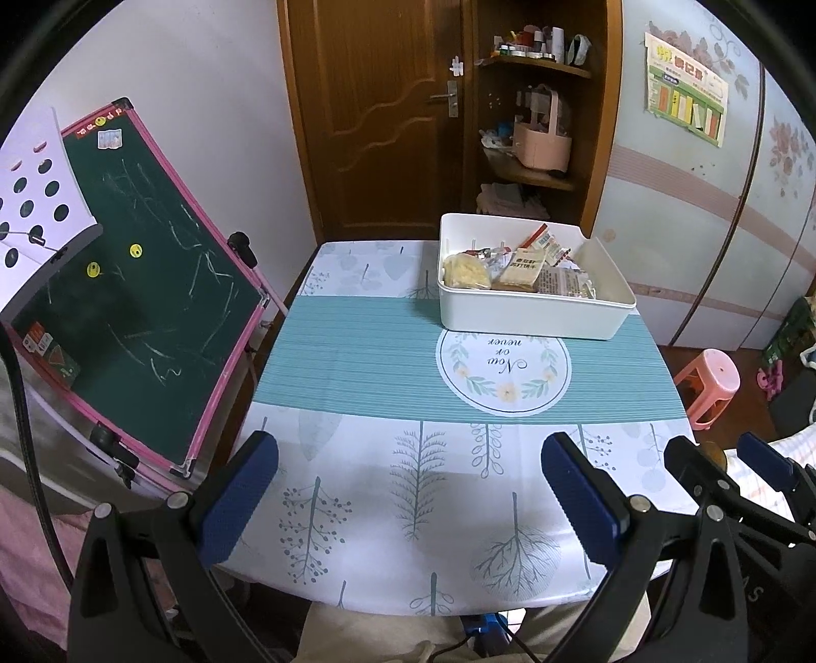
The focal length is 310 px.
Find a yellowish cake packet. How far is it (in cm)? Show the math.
Pixel: (467, 271)
Edges: (443, 271), (487, 271)
Size in pixels = 487 - 443 = 44 px
Real size ≈ 7.1 cm
Depth = focal length · real size / size in pixels = 310 · 7.1 / 44 = 50.0 cm
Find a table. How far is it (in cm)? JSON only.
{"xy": [357, 347], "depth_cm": 45.9}
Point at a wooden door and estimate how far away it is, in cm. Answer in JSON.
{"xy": [378, 118], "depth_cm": 121.0}
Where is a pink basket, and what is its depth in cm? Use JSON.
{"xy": [541, 146], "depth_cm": 83.9}
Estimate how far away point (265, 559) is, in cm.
25.6
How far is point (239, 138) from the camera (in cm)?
88.1
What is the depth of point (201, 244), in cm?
57.0
